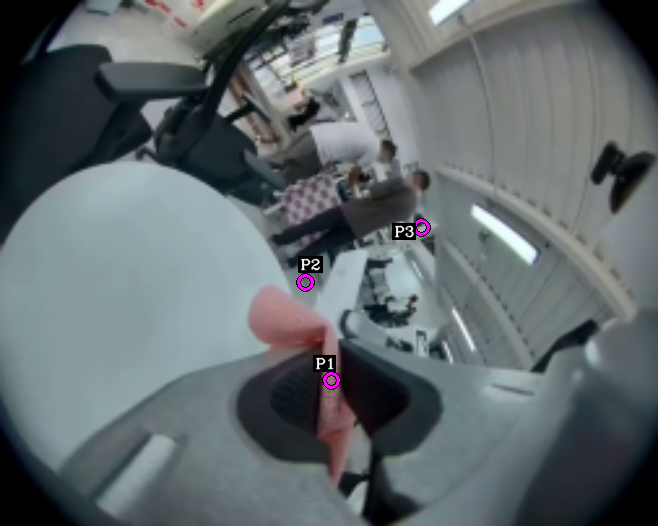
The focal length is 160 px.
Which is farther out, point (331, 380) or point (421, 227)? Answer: point (421, 227)
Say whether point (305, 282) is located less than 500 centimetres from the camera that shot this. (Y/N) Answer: Y
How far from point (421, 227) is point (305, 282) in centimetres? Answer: 332.1
